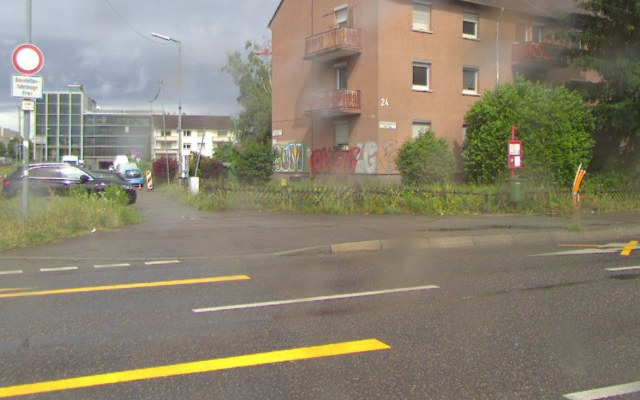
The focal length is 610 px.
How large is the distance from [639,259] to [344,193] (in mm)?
9858

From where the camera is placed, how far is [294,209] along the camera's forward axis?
1870 cm

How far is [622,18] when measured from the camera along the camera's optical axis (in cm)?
2802

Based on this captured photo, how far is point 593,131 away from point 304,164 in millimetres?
13849

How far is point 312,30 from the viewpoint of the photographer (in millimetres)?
31995

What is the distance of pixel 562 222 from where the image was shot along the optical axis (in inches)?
534

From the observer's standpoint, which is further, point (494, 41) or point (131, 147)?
point (131, 147)

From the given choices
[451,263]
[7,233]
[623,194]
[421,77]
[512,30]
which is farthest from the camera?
[512,30]

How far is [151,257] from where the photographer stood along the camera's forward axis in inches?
370

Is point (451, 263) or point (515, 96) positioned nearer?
point (451, 263)

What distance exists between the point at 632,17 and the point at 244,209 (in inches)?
792

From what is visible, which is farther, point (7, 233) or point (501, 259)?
point (7, 233)

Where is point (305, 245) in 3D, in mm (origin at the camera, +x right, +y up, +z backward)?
(-259, -707, -9989)

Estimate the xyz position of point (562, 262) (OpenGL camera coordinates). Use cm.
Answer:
(335, -81, -905)

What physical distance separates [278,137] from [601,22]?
17.1 metres

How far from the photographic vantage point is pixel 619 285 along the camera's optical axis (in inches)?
292

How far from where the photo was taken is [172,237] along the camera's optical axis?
36.0ft

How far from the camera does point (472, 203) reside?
1750 cm

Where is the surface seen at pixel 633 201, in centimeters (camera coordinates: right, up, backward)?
(989, 0, -2076)

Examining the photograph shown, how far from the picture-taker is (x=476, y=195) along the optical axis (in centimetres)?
1799

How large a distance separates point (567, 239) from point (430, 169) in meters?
13.6

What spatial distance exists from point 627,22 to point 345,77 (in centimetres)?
1228

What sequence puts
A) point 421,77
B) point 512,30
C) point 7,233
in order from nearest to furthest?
point 7,233, point 421,77, point 512,30
